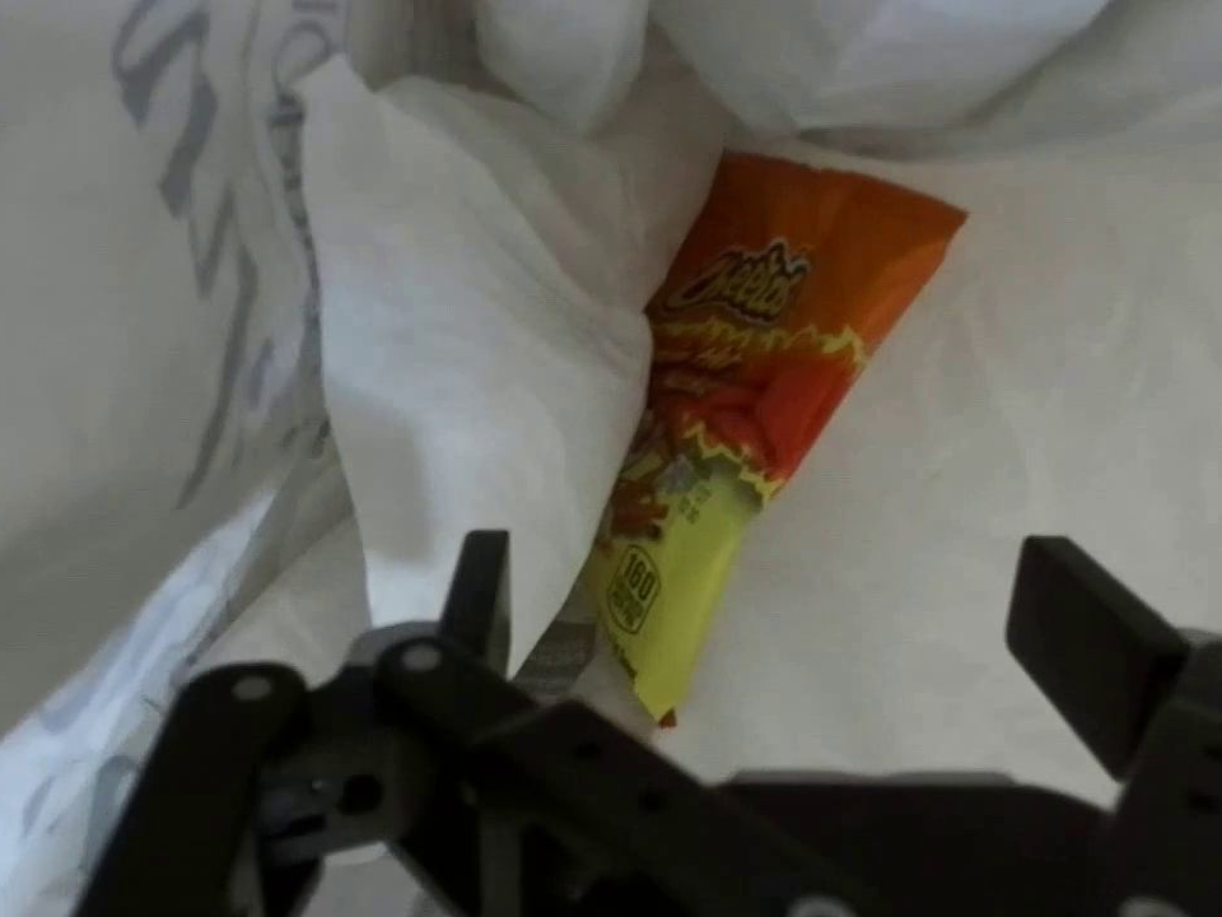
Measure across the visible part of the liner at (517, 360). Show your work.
Actual span ≈ 11.7 cm
Opposite edges: (513, 99), (522, 660)
Span in pixels = sqrt((522 - 513)^2 + (660 - 99)^2) = 561 px
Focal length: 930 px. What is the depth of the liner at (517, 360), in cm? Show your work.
Distance from the camera = focal length * actual span / span in pixels = 930 * 11.7 / 561 = 19.4 cm
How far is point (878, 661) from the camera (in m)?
0.20
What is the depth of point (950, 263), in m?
0.23
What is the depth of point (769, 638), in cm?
21.6
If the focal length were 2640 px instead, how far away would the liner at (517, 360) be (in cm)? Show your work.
Distance from the camera = focal length * actual span / span in pixels = 2640 * 11.7 / 561 = 55.1 cm
